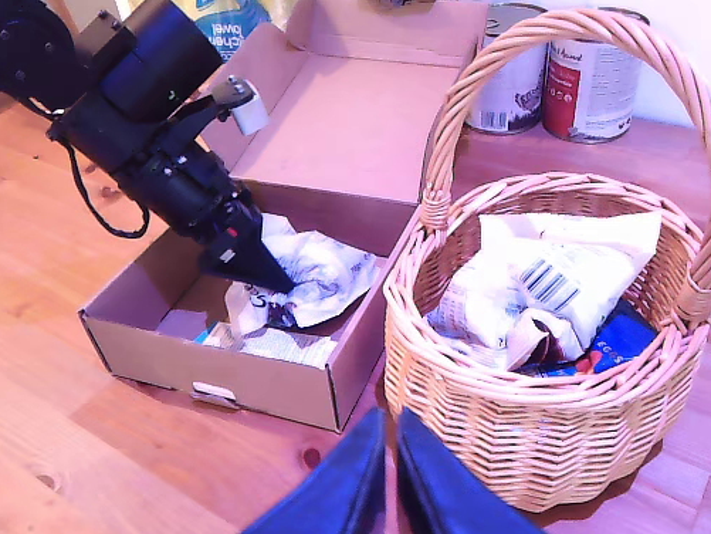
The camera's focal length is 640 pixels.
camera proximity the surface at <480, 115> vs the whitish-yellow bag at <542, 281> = The whitish-yellow bag at <542, 281>
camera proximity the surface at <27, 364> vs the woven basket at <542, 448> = The woven basket at <542, 448>
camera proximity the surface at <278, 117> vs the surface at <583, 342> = The surface at <583, 342>
